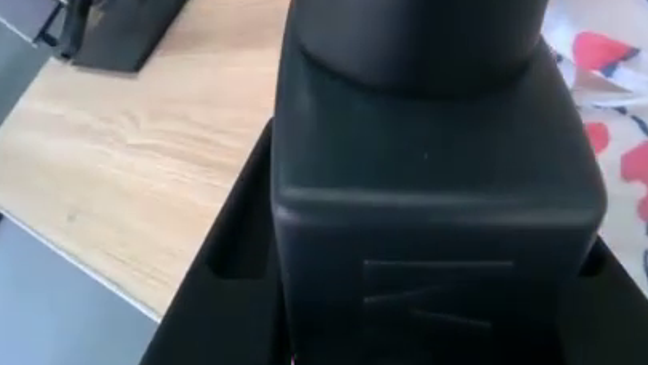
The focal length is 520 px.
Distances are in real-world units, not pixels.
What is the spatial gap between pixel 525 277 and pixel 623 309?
0.077 ft

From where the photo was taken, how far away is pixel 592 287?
78mm

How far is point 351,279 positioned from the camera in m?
0.064

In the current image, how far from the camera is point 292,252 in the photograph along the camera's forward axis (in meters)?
0.062

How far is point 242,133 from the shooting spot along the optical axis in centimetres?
34.1

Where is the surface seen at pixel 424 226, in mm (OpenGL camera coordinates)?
(11, -5, -57)

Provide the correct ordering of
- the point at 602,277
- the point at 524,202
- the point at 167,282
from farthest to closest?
1. the point at 167,282
2. the point at 602,277
3. the point at 524,202

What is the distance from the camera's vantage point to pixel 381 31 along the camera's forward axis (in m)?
0.061

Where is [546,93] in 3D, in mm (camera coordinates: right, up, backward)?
(29, 12, -67)

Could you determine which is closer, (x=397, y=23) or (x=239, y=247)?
(x=397, y=23)

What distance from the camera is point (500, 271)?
0.062m

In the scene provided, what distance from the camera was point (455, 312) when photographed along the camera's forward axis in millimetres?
68

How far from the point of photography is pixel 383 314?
2.71 inches

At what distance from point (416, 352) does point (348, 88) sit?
3.8 cm

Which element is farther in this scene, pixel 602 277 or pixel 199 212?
pixel 199 212

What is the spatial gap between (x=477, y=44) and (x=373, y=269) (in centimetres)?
3.0

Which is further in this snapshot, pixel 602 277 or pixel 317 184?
pixel 602 277

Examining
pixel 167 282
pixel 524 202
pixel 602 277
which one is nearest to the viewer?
pixel 524 202

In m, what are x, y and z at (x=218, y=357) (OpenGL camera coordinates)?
(-0.013, -0.022, -0.069)

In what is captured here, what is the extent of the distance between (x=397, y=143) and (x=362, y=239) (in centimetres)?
1.2

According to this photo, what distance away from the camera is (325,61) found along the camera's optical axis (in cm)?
6.9

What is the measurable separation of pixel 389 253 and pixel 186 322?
3.1 cm

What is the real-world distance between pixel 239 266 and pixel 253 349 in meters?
0.017
